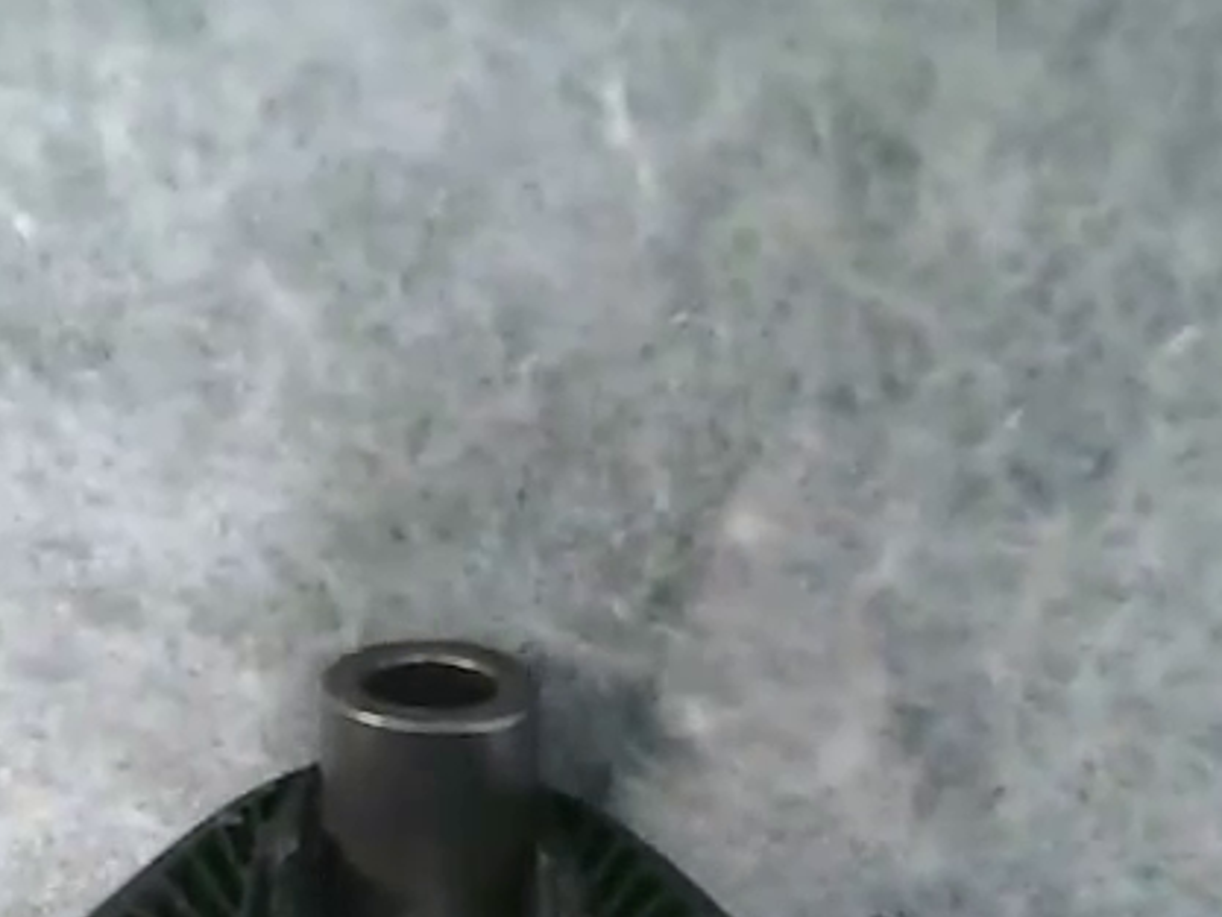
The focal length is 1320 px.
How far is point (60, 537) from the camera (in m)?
0.119
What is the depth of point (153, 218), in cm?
10.9
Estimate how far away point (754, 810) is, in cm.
12.5
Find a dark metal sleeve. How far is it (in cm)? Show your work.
Pixel: (432, 739)
Endpoints: (338, 862), (528, 862)
Apparent size = 528 − 338 = 190 px
Physical size ≈ 1.6 cm
Distance from the camera = focal length × physical size ÷ apparent size = 1320 × 1.6 ÷ 190 = 11.1 cm
